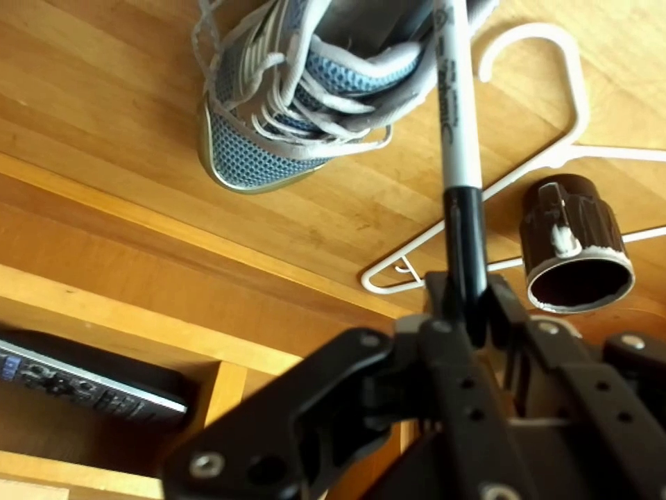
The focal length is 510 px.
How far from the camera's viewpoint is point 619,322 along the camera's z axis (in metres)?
0.509

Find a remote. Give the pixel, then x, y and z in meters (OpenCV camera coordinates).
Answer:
(48, 375), at (-0.167, 0.074, 0.313)

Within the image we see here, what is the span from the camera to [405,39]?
229mm

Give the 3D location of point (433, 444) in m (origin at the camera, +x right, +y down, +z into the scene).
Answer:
(0.018, 0.034, 0.088)

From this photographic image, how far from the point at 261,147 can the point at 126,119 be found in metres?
0.157

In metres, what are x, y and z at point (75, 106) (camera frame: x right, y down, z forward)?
(-0.187, -0.105, 0.388)

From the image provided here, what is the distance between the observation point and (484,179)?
1.308ft

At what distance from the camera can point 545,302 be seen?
0.380m

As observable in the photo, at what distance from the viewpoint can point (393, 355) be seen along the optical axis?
12.0 centimetres

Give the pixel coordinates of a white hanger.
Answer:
[567,152]

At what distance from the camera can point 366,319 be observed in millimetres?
555

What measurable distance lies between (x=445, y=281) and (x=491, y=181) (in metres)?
0.269

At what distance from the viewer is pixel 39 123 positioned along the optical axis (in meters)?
0.406

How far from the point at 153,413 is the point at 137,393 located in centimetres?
2.1

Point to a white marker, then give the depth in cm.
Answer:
[456, 104], 16.2 cm

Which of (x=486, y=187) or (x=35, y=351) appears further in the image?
(x=486, y=187)

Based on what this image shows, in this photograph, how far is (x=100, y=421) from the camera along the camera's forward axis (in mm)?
405

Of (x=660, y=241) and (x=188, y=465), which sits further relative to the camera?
(x=660, y=241)

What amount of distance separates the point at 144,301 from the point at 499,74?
1.160 ft

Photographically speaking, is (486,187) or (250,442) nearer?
(250,442)
